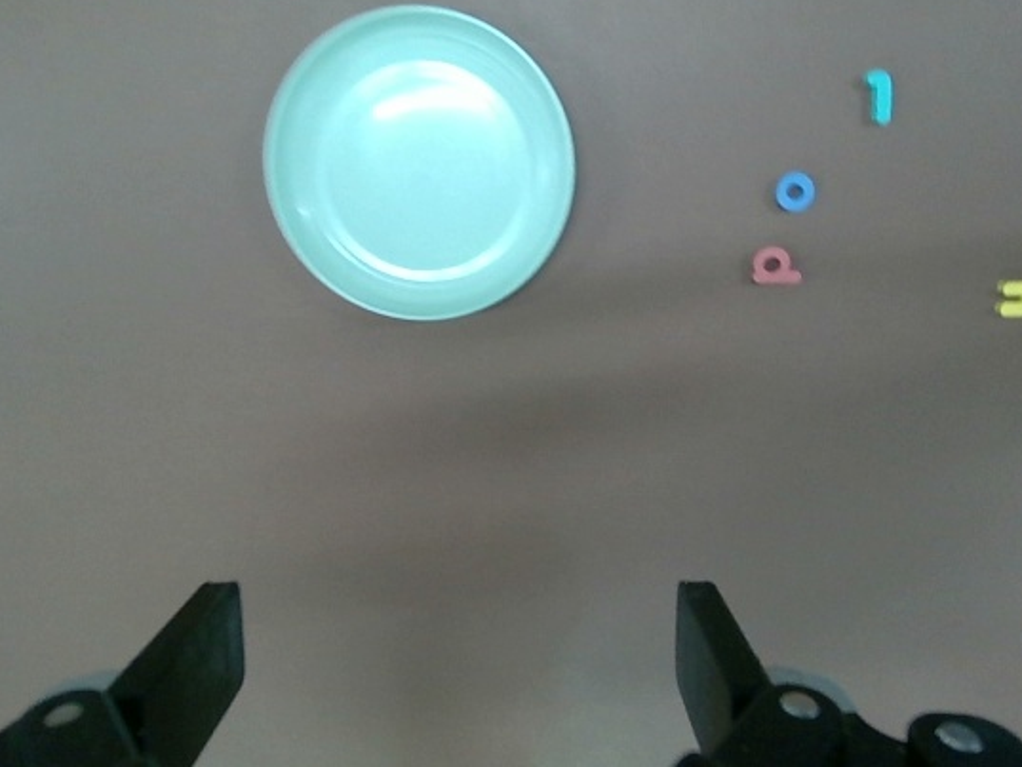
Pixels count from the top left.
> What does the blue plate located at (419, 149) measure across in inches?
7.8 inches.
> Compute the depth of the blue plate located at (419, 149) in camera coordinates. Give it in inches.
19.1 inches.
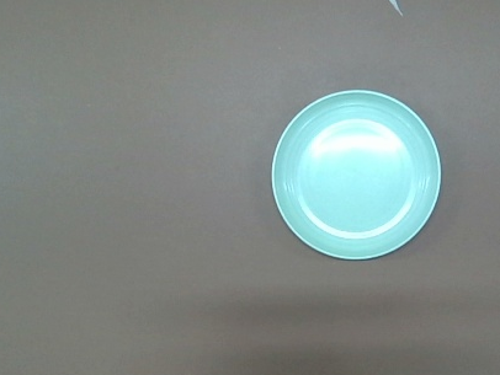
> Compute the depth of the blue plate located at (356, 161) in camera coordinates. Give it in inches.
22.6 inches.
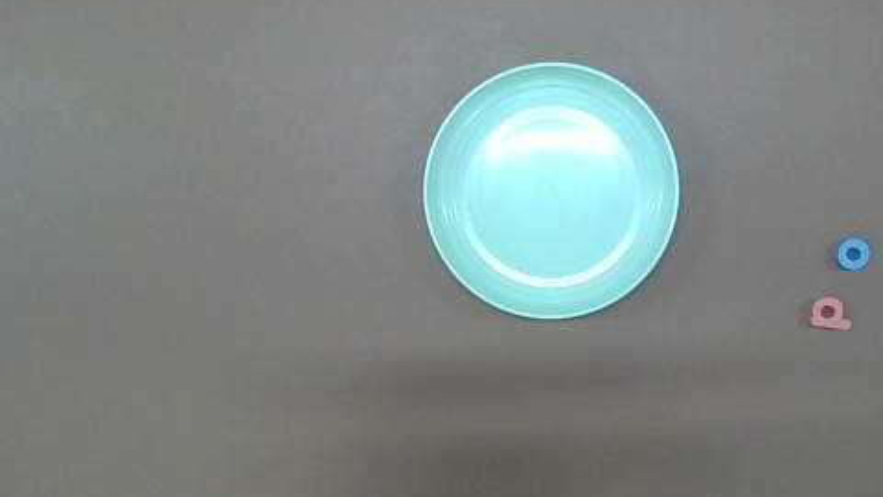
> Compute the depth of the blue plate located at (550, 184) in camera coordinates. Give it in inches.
22.3 inches.
